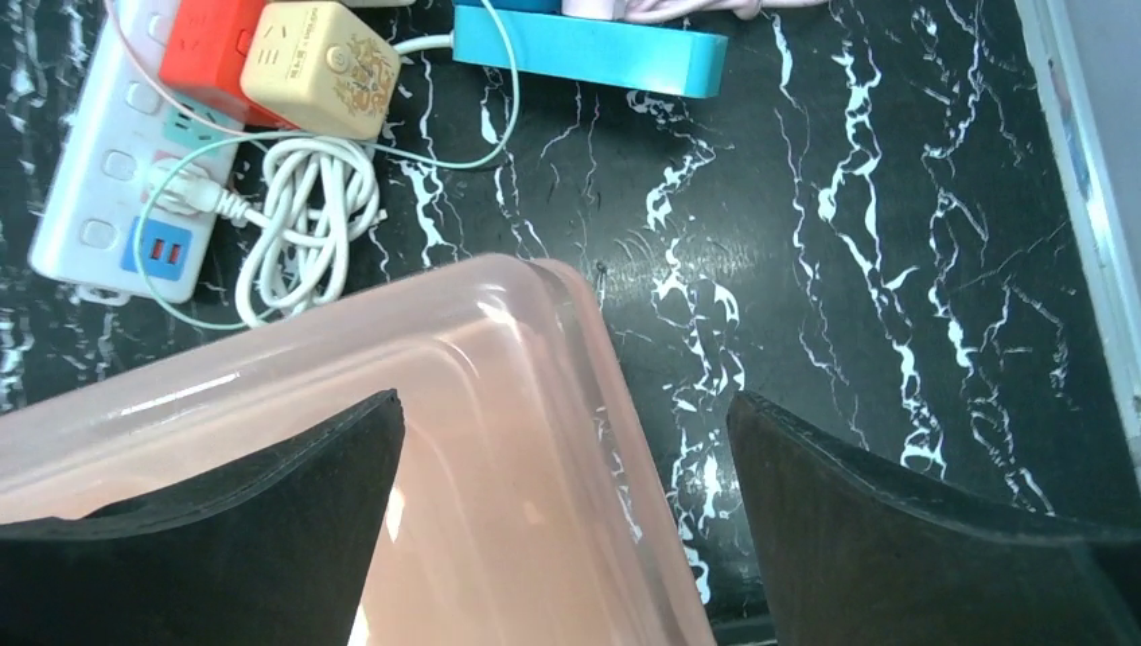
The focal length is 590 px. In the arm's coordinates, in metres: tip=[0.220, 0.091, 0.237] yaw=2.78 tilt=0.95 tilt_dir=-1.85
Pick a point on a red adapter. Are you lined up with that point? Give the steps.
Red adapter: at (215, 26)
Where the gripper would land, going straight down: (571, 400)
Gap right in the picture ≈ -0.210 m
Gap up in the picture ≈ 0.201 m
Picture right, in the arm's axes = (cos(yaw), sin(yaw)) = (cos(2.78), sin(2.78)) = (-0.935, 0.354)
Picture up, in the arm's axes = (-sin(yaw), cos(yaw)) = (-0.354, -0.935)
Move = gap right * picture right + gap up * picture up = -0.210 * (-0.935, 0.354) + 0.201 * (-0.354, -0.935) = (0.125, -0.262) m
New position = tip + move = (0.220, 0.091) + (0.125, -0.262) = (0.345, -0.171) m
Length of the move = sqrt(0.125^2 + (-0.262)^2) = 0.290 m
Lined up (within 0.02 m)? 0.290 >= 0.02, so no
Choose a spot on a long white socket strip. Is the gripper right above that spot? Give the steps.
Long white socket strip: at (132, 131)
Where the gripper would land, going straight down: (571, 400)
Gap right in the picture ≈ -0.271 m
Gap up in the picture ≈ 0.150 m
Picture right, in the arm's axes = (cos(yaw), sin(yaw)) = (cos(2.78), sin(2.78)) = (-0.935, 0.354)
Picture up, in the arm's axes = (-sin(yaw), cos(yaw)) = (-0.354, -0.935)
Move = gap right * picture right + gap up * picture up = -0.271 * (-0.935, 0.354) + 0.150 * (-0.354, -0.935) = (0.200, -0.236) m
New position = tip + move = (0.220, 0.091) + (0.200, -0.236) = (0.420, -0.145) m
Length of the move = sqrt(0.200^2 + (-0.236)^2) = 0.309 m
Lined up (within 0.02 m)? 0.309 >= 0.02, so no
